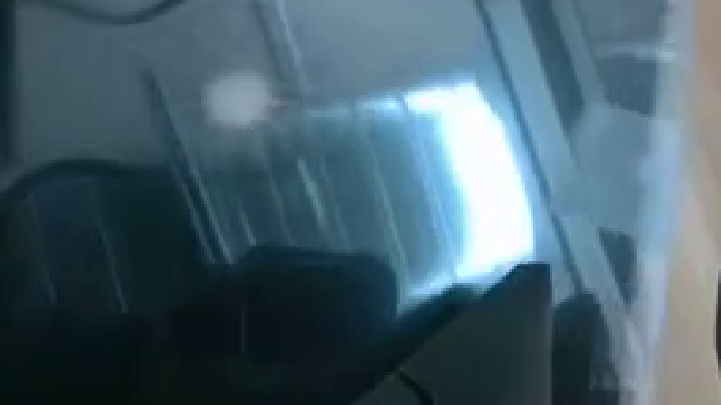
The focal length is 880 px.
Prompt: Find the depth of the point at x=58, y=85. Reply in plain English.
Response: Around 14 cm.

Prompt: i need the depth for the point at x=221, y=365
Reply in plain English.
Response: It's 13 cm away.

Prompt: How far back from the lens is the point at x=327, y=284? Reply in plain English.
Response: The point at x=327, y=284 sits about 13 cm away.

